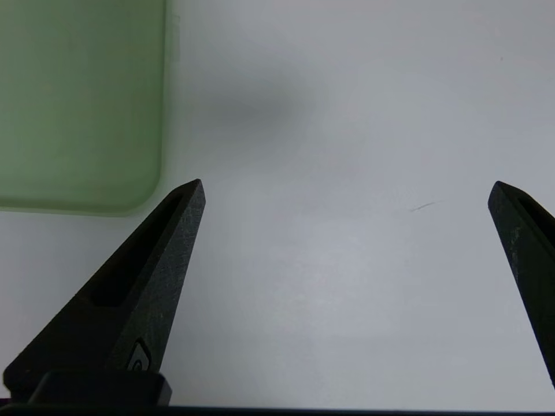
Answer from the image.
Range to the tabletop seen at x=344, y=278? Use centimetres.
30 cm

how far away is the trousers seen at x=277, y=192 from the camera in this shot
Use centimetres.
not in the image

